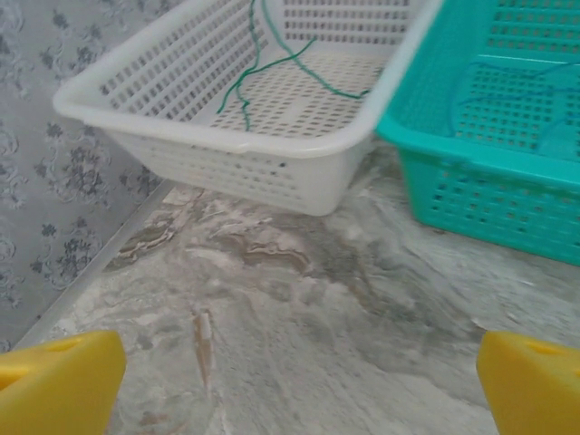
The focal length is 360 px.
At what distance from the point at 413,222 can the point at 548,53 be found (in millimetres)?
291

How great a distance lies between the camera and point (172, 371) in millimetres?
228

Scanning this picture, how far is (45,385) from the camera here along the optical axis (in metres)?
0.067

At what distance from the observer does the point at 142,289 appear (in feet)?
0.890

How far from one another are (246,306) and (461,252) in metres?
0.161

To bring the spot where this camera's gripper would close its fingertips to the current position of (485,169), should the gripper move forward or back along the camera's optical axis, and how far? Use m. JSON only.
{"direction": "forward", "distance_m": 0.079}

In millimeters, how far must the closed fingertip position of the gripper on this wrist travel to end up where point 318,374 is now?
138

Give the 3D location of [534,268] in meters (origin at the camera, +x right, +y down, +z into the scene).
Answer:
(0.165, 0.035, 0.243)

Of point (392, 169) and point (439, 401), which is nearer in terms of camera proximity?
point (439, 401)

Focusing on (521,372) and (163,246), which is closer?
(521,372)

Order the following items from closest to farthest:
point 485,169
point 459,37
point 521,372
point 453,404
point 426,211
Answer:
1. point 521,372
2. point 485,169
3. point 453,404
4. point 426,211
5. point 459,37

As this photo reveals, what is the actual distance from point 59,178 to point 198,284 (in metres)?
0.163

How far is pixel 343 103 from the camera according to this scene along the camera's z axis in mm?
392

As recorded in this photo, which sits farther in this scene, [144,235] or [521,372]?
[144,235]

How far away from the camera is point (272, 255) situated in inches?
10.93

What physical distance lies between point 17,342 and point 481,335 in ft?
1.192

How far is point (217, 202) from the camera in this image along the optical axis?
32.2 cm

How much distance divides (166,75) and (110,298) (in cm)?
22.7

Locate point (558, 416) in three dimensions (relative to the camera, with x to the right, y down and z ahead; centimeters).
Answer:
(5.0, 3.7, 6.6)

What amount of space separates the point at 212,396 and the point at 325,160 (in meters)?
0.157

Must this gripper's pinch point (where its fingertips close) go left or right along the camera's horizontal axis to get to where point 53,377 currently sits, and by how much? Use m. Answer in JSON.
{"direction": "left", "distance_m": 0.049}

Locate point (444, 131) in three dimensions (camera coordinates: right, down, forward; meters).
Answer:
(0.144, -0.083, 0.341)

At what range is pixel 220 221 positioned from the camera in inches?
12.08

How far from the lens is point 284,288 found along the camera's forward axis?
25.7cm

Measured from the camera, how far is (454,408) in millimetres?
195

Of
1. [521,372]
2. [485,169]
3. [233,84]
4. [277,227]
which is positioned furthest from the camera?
[233,84]

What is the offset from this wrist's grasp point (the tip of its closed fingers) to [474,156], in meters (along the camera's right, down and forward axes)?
(0.087, -0.065, 0.080)
